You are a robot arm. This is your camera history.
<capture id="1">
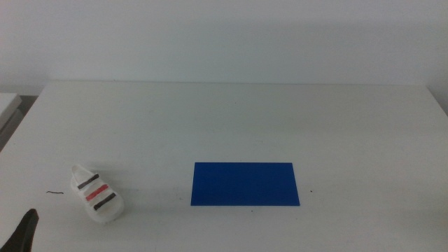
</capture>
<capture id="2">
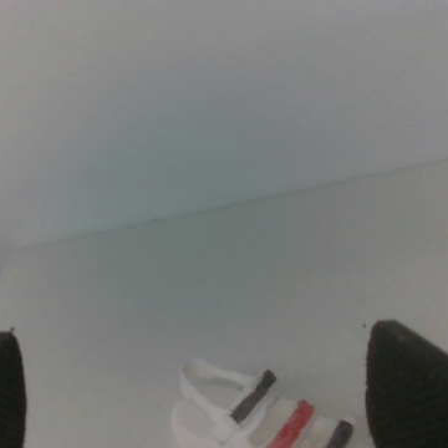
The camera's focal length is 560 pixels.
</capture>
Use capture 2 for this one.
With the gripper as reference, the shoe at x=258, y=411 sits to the right.
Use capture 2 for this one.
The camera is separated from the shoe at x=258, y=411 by 34 cm.
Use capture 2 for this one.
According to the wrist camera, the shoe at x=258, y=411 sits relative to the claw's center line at 16 cm down.
